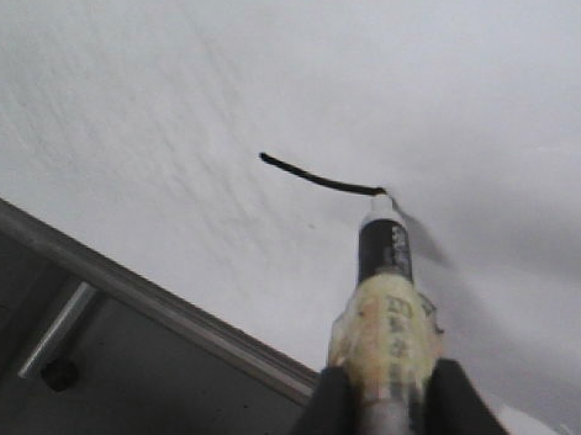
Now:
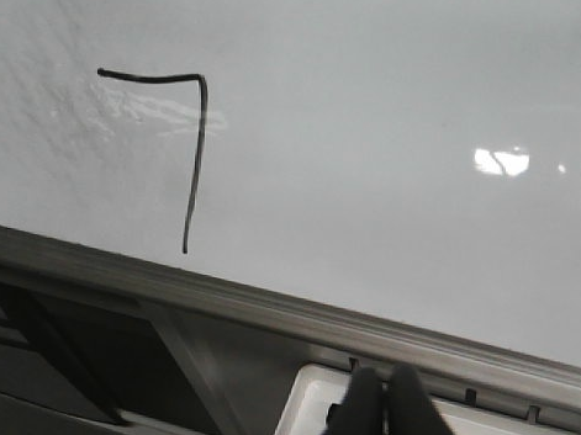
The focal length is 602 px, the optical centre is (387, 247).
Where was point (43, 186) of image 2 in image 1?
[201, 262]
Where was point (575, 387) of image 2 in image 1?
out of view
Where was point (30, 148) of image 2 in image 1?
[185, 219]
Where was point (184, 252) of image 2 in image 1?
hidden
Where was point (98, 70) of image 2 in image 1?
[260, 154]
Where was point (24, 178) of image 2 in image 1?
[180, 247]
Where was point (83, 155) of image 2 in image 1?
[244, 244]
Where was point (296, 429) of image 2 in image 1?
out of view
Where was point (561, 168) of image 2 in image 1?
out of view
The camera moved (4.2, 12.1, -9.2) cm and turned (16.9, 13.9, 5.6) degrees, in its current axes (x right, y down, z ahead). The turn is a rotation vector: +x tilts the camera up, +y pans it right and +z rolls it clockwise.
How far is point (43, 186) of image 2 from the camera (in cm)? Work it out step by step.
In image 1: (201, 262)
Lens distortion: small
Corrected for the turn = (201, 262) rotated by (-16.9, -13.9, -5.6) degrees = (18, 491)
Parallax in y = 491 - 186 = 305 px
Pixels from centre = 491 - 247 = 244 px
Depth = (focal length * move down - pixels from centre * move ahead) / parallax = (602 * 12.1 - 244 * (-9.2)) / 305 = (7284.2 - (-2244.8)) / 305 = 9529 / 305 = 31.2 cm
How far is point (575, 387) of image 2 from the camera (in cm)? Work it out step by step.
In image 1: out of view, so can't triangulate
Estimated depth: about 25.8 cm
